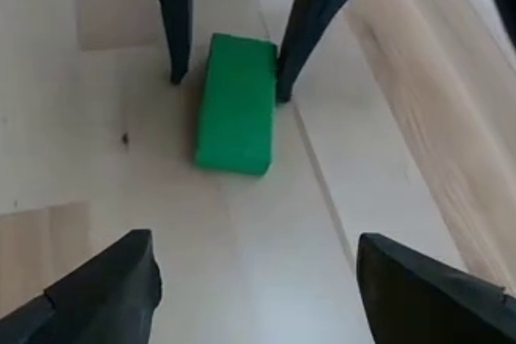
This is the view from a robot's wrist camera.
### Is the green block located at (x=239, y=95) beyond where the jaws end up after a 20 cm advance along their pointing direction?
No

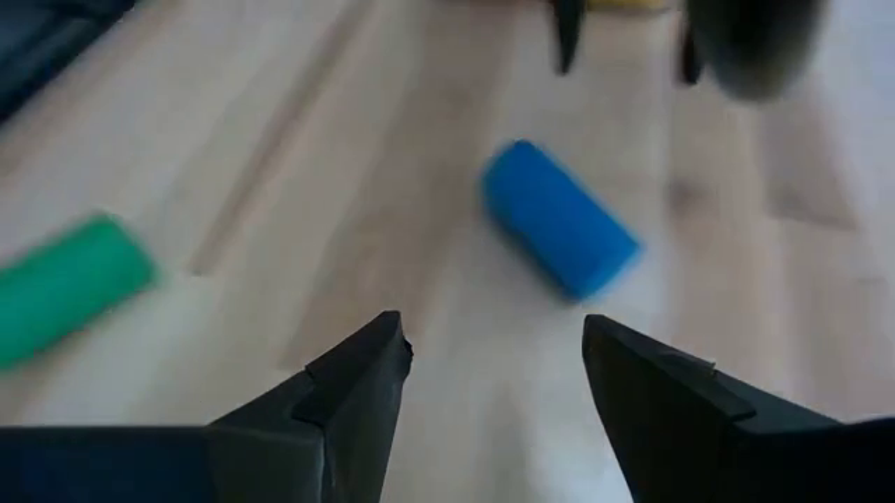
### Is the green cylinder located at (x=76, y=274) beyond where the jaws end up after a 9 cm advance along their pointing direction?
No

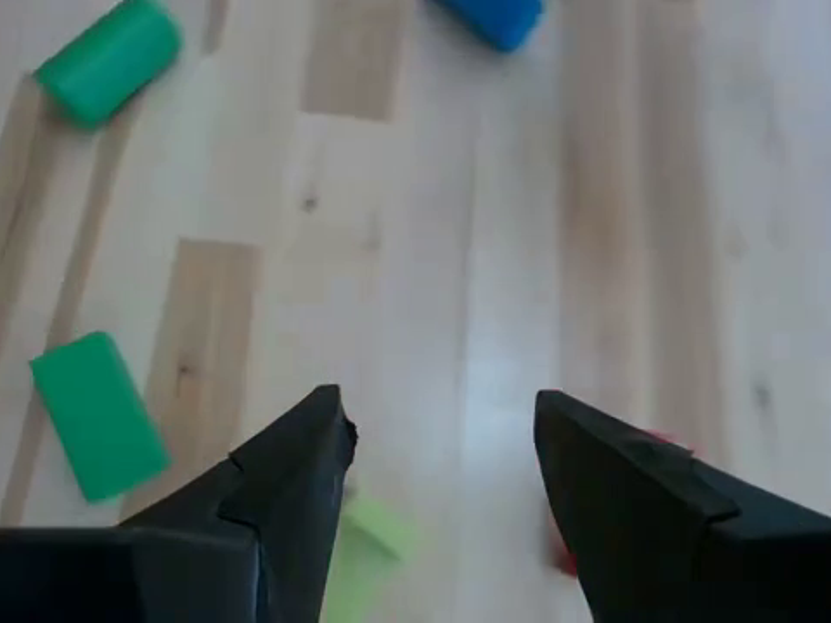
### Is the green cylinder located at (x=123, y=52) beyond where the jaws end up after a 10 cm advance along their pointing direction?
Yes

